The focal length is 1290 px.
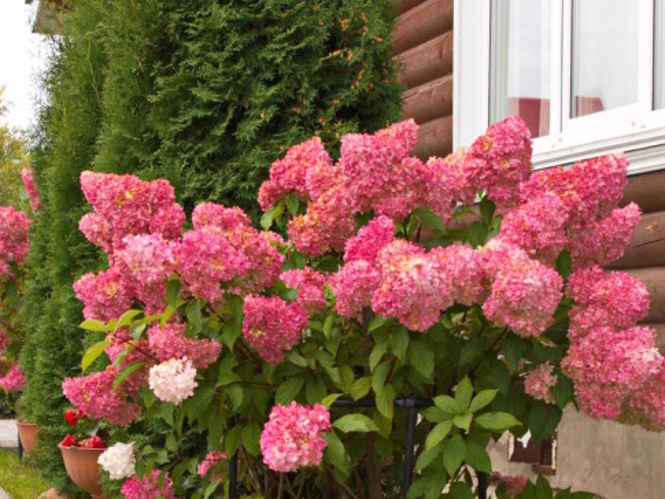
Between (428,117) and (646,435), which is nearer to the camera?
(646,435)

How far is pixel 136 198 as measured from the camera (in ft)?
14.7

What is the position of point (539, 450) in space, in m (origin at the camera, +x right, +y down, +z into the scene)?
(1.29, 1.25, 7.96)

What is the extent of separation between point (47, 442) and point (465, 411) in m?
4.95

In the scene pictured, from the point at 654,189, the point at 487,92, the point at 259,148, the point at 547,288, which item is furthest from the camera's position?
the point at 487,92

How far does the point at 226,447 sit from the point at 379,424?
1.68ft

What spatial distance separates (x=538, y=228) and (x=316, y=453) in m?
0.96

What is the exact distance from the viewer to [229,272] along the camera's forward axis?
392 cm

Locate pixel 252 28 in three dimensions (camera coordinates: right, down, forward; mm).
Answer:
(-333, -927, 5507)

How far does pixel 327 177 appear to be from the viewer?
14.1ft

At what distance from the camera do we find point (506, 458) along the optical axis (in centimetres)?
811

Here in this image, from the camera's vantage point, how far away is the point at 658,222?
22.1ft

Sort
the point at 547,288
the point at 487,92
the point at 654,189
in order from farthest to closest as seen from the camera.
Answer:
1. the point at 487,92
2. the point at 654,189
3. the point at 547,288

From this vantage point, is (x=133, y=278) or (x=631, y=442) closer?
(x=133, y=278)

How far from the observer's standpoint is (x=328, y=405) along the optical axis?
4080 millimetres

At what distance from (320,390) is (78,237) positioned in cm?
354

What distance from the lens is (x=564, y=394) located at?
4.02 m

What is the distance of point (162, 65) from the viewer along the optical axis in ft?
18.5

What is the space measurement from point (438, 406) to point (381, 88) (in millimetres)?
2014

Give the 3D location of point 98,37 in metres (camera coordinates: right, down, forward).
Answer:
(-1.20, -1.08, 6.74)

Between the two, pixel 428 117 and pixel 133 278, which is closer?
pixel 133 278

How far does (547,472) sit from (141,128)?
3.57m

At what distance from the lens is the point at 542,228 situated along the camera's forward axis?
393 cm
